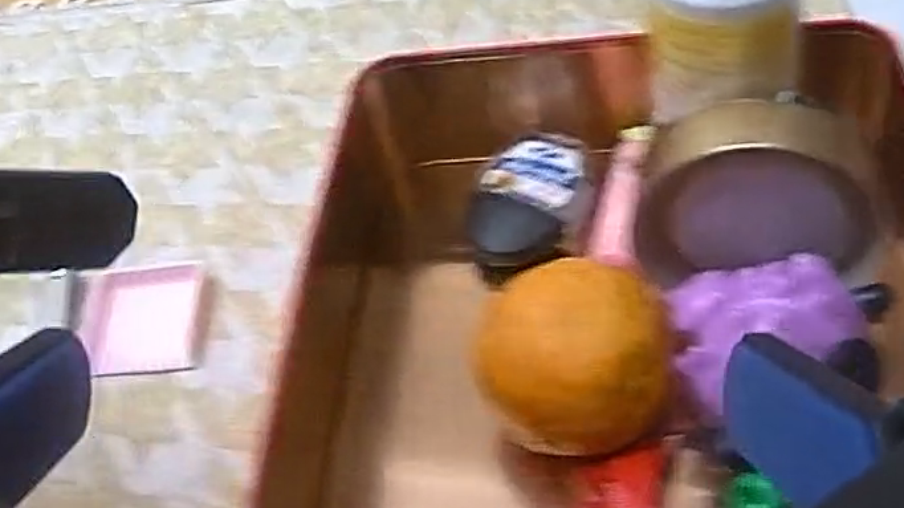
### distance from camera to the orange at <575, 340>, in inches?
Approximately 9.6 inches.

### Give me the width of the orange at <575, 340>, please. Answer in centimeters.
Somewhere near 5.1 centimeters.

